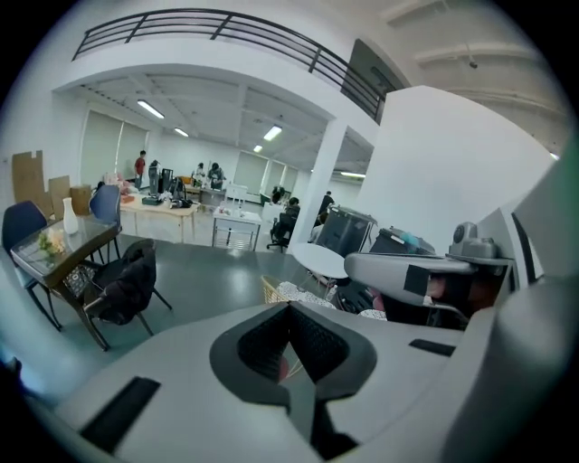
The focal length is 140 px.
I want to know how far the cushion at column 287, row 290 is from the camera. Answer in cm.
84.9
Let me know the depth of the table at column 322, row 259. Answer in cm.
102.4
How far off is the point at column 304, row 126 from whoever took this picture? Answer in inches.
105.5
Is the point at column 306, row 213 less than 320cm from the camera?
Yes
